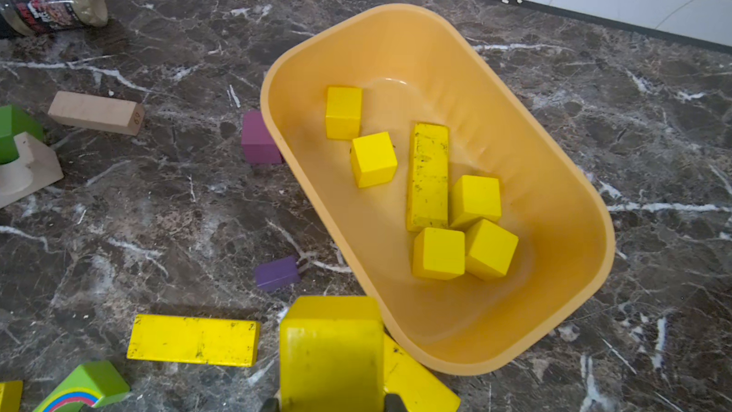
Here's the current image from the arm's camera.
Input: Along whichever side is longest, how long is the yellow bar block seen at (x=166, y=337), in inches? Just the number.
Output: 3.6
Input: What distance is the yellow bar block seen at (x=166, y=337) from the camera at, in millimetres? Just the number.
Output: 224
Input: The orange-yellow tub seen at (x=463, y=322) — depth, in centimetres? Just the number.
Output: 23.7
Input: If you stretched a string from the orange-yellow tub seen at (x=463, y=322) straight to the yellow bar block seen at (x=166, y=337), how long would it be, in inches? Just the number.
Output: 8.7
